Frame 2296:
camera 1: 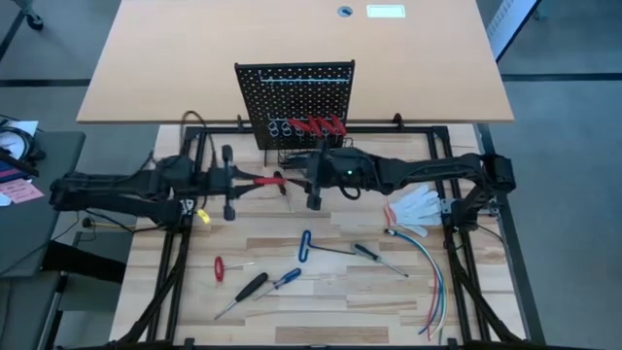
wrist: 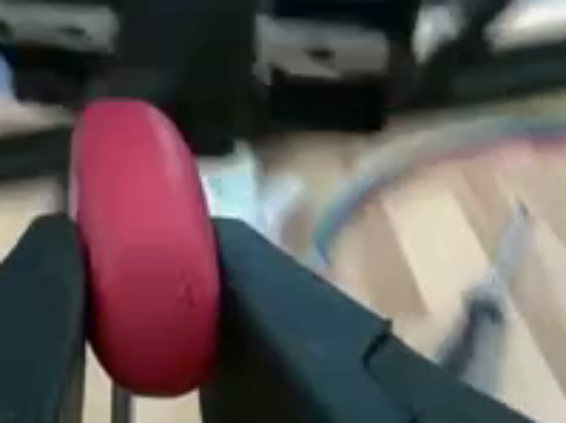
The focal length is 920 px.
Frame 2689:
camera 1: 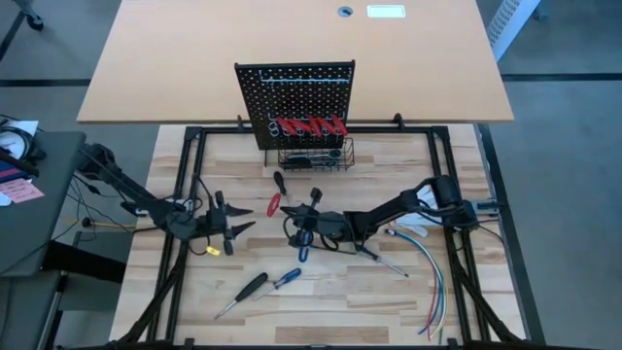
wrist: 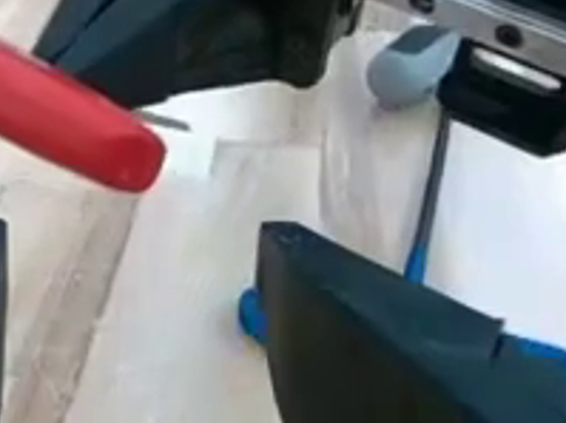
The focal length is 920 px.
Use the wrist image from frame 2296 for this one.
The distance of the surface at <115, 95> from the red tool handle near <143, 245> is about 11.3cm.
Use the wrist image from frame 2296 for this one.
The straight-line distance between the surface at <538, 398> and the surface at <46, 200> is 37.9cm.
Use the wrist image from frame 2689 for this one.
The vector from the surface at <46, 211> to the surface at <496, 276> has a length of 16.3cm.
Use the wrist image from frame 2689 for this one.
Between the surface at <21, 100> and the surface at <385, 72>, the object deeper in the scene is the surface at <385, 72>.
